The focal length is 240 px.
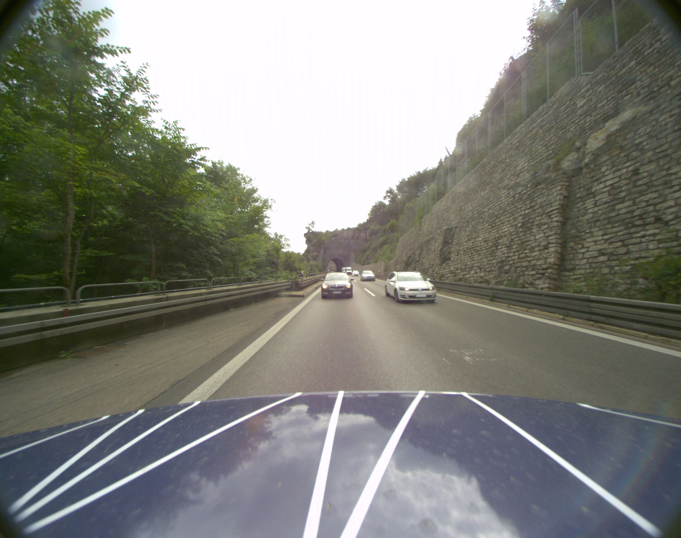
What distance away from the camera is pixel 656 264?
5712 mm

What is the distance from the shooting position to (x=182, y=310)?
714cm

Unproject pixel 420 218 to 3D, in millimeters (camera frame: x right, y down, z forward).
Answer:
(9098, -6082, 27574)

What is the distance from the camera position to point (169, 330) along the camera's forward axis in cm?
687

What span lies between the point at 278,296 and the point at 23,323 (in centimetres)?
1020

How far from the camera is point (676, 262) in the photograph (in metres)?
5.35

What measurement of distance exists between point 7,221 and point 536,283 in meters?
18.4

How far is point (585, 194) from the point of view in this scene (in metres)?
7.90

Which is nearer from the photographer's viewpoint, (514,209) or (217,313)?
(217,313)

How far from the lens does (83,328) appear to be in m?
4.64

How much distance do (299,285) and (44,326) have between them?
12.3 meters

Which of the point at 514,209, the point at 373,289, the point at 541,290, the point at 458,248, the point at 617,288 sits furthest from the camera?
the point at 373,289

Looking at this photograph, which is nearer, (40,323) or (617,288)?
(40,323)

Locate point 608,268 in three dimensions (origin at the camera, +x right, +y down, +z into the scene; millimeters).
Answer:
(7554, -94, 6768)

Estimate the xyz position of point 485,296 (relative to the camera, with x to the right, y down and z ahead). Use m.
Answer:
(6.43, 1.09, 10.73)

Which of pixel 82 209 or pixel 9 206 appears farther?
pixel 82 209

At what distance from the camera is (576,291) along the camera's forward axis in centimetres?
669

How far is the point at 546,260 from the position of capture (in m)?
8.47

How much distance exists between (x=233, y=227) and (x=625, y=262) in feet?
63.5

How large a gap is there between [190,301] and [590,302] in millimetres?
11330

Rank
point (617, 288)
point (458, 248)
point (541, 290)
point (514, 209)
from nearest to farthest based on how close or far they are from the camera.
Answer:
point (617, 288) → point (541, 290) → point (514, 209) → point (458, 248)

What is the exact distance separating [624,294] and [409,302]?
695 cm

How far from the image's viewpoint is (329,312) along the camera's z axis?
31.4 ft
